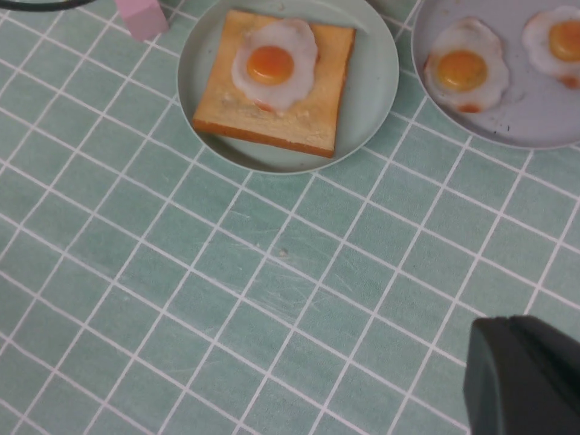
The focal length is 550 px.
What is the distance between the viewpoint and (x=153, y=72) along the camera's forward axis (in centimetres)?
52.1

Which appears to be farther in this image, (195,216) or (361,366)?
(195,216)

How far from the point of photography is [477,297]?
1.384 feet

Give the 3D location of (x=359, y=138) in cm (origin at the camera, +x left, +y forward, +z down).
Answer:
(-5.9, 46.7, -6.8)

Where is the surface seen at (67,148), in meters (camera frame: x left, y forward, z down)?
(0.202, 0.499, -0.062)

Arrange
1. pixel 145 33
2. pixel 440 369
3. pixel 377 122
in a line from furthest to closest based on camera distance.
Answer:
pixel 145 33 → pixel 377 122 → pixel 440 369

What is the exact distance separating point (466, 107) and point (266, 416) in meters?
0.298

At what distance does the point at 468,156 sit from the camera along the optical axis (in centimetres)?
45.9

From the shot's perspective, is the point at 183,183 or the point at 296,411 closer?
the point at 296,411

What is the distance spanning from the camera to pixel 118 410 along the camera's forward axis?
0.423 meters

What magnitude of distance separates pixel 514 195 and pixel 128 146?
0.333 metres

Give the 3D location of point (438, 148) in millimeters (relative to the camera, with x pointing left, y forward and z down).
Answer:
(-125, 464, -58)

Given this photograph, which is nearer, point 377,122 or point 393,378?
point 393,378

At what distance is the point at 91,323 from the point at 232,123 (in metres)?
0.200

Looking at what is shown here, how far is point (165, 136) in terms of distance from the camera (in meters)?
0.496

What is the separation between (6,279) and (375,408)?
12.61 inches

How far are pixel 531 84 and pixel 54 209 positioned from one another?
1.390ft

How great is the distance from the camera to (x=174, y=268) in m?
0.454

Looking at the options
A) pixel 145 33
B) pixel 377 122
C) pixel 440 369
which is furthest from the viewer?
pixel 145 33

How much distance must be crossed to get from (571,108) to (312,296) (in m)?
0.266

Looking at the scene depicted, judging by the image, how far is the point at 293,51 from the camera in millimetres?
471

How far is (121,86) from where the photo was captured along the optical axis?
518mm

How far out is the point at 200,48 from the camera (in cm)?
50.8
